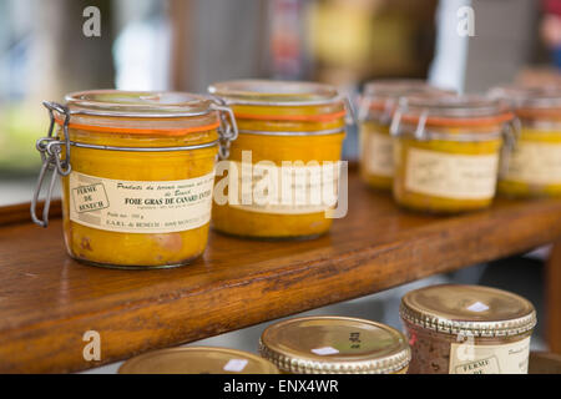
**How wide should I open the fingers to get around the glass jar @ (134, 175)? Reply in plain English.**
Around 0.104 meters across.

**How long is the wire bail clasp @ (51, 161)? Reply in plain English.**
I'd say 0.072 meters.

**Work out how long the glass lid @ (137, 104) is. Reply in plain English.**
0.086 meters end to end.

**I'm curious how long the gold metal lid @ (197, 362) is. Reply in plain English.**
It's about 0.084 meters long.

